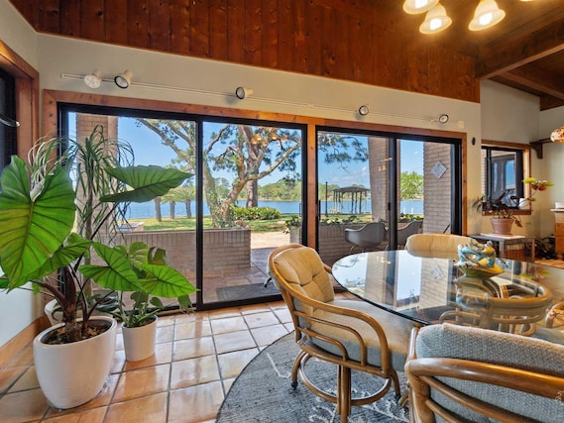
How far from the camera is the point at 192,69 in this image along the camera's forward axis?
305cm

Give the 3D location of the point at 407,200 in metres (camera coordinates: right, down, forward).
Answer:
(1.78, -0.15, 4.13)

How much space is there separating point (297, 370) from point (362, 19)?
3987 mm

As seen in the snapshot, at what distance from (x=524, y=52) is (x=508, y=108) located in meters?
1.86

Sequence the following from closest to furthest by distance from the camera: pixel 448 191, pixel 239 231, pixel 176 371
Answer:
pixel 176 371 < pixel 239 231 < pixel 448 191

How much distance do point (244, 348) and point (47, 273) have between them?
4.68ft

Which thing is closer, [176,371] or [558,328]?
[558,328]

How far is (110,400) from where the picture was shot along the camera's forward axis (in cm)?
175

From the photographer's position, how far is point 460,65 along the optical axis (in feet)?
14.0

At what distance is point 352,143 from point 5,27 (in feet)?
10.9

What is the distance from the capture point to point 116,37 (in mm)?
2837

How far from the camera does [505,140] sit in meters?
5.24

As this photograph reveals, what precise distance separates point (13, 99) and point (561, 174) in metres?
7.89

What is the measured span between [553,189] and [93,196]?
24.0 ft

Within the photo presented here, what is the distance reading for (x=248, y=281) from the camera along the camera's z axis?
3.60m

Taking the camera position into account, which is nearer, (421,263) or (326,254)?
(421,263)

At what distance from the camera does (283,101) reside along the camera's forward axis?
3359 mm

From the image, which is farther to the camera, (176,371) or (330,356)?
(176,371)

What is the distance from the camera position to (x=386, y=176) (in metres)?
3.97

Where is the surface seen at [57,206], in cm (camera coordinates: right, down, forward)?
(-91, -2, 124)

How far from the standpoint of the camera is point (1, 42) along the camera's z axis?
83.3 inches

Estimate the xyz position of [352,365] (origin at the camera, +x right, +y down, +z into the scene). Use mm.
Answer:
(329, 713, 1366)

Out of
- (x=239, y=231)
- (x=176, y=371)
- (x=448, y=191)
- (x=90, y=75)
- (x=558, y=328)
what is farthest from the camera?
(x=448, y=191)
